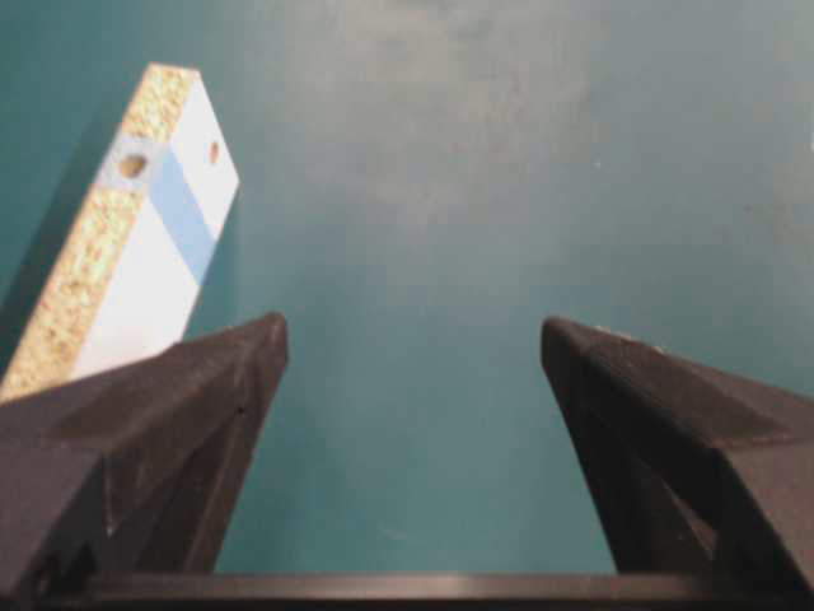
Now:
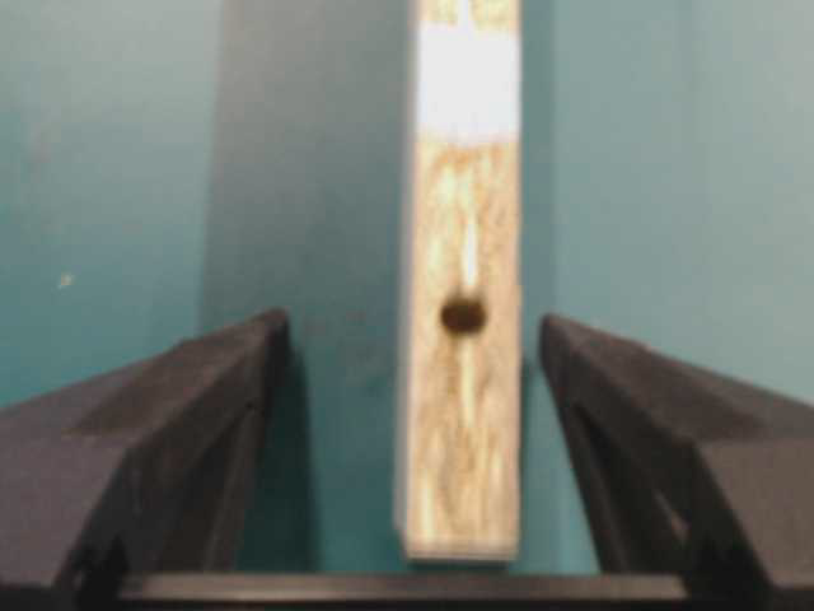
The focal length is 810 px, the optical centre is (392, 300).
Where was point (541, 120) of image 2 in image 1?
out of view
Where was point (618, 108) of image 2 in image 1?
out of view
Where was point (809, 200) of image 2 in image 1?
out of view
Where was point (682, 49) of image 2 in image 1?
out of view
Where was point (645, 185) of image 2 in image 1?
out of view
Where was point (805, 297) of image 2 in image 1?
out of view
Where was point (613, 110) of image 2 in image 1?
out of view
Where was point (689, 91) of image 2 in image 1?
out of view
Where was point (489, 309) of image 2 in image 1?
out of view
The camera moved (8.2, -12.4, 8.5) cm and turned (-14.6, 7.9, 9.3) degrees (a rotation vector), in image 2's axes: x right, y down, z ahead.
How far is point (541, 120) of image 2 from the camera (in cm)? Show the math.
Match in image 1: out of view, so can't triangulate
Depth ≈ 21.0 cm
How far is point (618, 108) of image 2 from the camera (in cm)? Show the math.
Match in image 1: out of view, so can't triangulate
Depth ≈ 21.1 cm
